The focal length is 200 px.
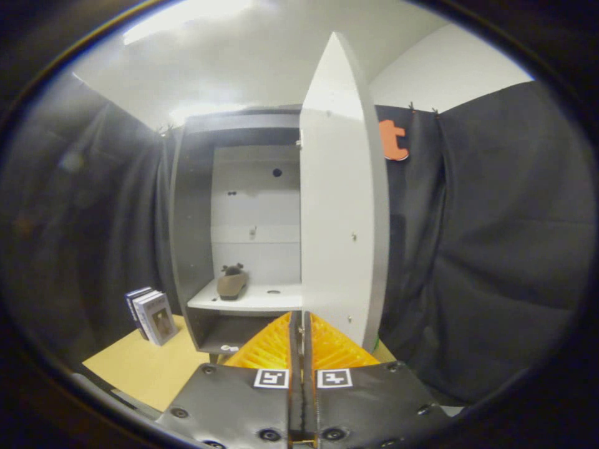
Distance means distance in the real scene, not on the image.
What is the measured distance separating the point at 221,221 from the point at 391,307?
993mm

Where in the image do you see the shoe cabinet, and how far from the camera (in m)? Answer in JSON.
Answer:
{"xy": [192, 250], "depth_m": 0.566}

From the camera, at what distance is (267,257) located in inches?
30.61

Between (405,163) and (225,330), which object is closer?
(225,330)

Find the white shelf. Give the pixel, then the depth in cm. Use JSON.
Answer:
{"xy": [268, 300], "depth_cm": 55.1}

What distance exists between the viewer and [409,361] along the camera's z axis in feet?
2.969

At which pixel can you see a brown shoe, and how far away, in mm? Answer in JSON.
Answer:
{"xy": [233, 283], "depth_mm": 533}

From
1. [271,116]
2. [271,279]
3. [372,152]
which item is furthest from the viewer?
[271,279]

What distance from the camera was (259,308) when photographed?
50.4cm

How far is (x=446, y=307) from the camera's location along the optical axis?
73.2 cm

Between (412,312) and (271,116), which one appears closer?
(271,116)

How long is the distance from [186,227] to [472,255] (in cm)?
108.2

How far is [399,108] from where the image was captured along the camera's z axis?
0.905 m

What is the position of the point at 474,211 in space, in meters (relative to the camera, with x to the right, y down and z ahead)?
(0.759, -0.075, 0.648)

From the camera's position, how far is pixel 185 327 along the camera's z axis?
2.559ft

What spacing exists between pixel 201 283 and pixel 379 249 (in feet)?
2.107

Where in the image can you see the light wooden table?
(150,368)

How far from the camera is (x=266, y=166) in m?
0.805

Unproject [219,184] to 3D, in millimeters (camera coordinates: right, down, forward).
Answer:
(-325, -189, 772)

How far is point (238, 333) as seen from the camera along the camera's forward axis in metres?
0.619

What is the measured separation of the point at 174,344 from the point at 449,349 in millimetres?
1320
